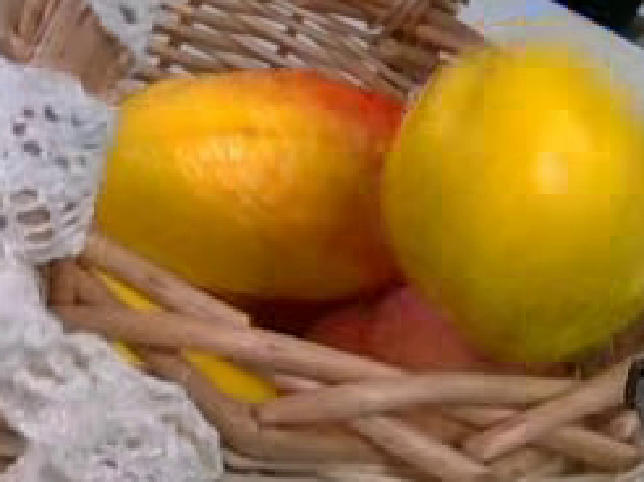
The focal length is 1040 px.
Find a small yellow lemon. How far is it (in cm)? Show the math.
Location: (532, 216)
Opposite edges: (425, 92), (642, 308)
Apparent size = √((642 − 425)² + (308 − 92)²) = 306 px
Physical size ≈ 5.2 cm
Distance = focal length × physical size ÷ apparent size = 1040 × 5.2 ÷ 306 = 17.7 cm
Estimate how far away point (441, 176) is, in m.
0.173
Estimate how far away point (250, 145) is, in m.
0.207
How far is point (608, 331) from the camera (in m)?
0.178
